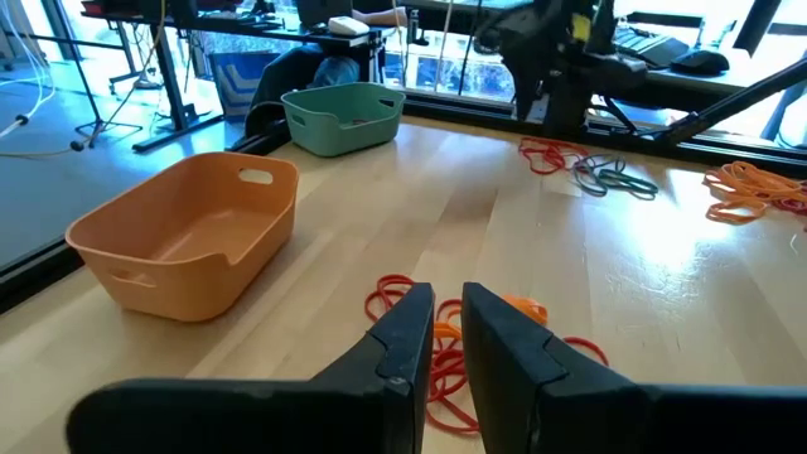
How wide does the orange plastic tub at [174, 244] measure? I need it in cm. ~15.1 cm
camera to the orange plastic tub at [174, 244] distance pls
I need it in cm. ~33.3 cm
